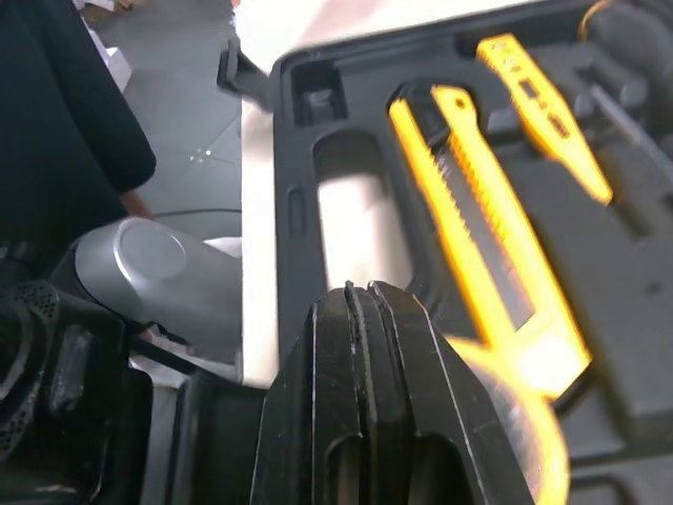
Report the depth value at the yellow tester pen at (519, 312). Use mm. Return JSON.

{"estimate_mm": 114}

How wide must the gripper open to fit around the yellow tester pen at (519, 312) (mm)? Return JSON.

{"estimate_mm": 27}

